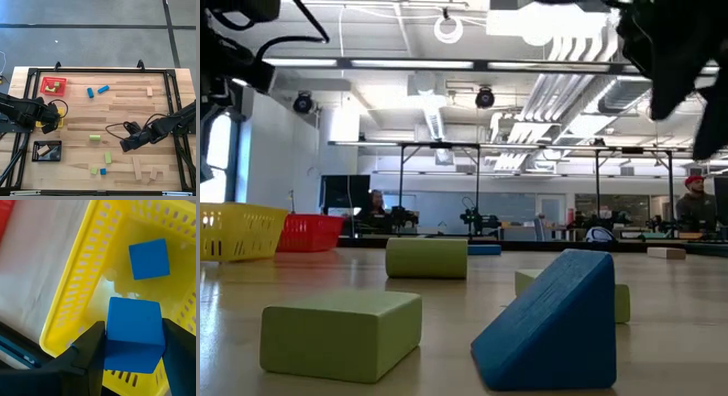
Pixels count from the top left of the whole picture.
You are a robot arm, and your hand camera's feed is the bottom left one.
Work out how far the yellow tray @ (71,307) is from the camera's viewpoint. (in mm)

Estimated at 183 millimeters.

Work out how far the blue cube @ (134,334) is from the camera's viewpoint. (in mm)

Estimated at 92 millimeters.

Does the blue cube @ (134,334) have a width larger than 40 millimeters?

nope

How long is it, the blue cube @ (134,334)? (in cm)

About 3.9 centimeters.

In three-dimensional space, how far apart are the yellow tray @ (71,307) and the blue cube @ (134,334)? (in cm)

Straight line: 10.4 centimeters.

